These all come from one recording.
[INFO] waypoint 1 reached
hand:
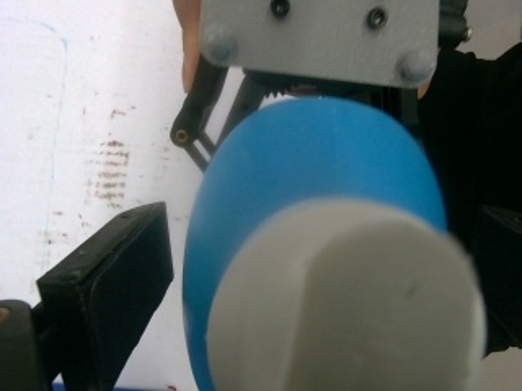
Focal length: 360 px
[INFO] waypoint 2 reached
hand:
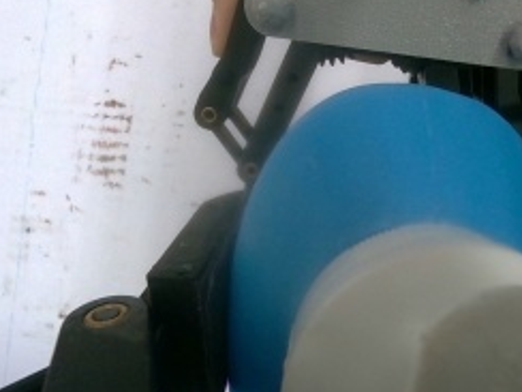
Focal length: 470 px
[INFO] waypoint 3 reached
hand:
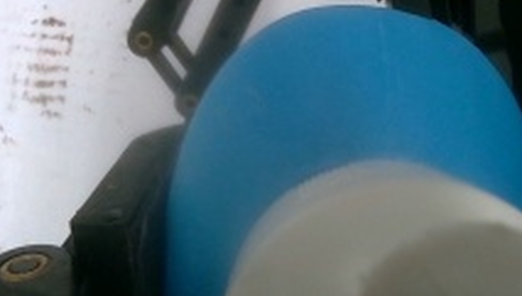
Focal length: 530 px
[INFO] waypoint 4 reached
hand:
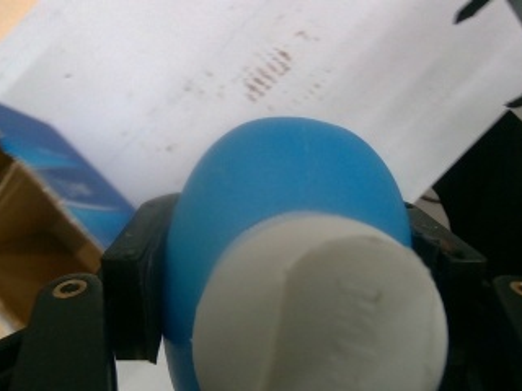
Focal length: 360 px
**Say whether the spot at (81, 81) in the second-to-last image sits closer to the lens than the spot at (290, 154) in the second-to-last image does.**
no

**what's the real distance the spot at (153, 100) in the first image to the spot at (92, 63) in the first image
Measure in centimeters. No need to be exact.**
8 cm

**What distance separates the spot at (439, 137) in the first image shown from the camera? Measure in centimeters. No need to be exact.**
47 cm

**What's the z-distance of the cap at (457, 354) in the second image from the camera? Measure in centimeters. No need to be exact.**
5 cm

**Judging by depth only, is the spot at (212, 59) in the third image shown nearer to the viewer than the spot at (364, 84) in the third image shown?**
no

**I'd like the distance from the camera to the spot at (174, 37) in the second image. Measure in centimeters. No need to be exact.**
40 cm

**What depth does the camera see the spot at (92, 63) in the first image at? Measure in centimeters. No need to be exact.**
39 cm

